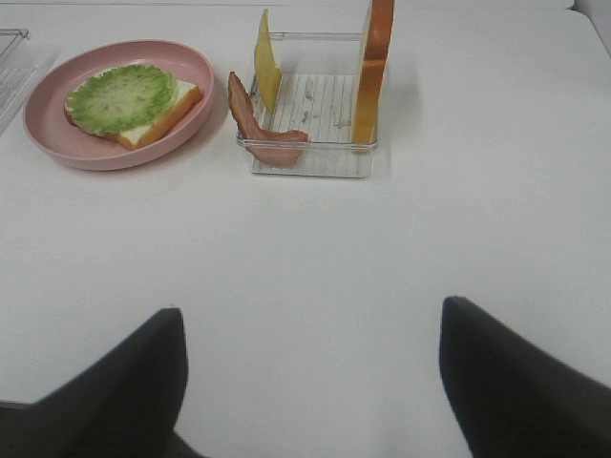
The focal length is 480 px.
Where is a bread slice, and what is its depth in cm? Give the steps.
Pixel: (378, 19)
Edges: (359, 69), (383, 73)
Apparent size = sqrt((383 - 359)^2 + (73 - 69)^2) = 24 px
Real size: about 2.1 cm
Depth = focal length * real size / apparent size = 480 * 2.1 / 24 = 42.0 cm
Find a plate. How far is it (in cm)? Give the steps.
Pixel: (79, 150)
Edges: (26, 129), (213, 82)
Apparent size = sqrt((213 - 26)^2 + (129 - 82)^2) = 193 px
Real size: about 19.9 cm
Depth = focal length * real size / apparent size = 480 * 19.9 / 193 = 49.5 cm
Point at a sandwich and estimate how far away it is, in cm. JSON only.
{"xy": [128, 105], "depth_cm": 51.3}
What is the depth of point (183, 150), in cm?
50.9
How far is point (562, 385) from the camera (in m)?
0.078
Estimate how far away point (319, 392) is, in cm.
34.1
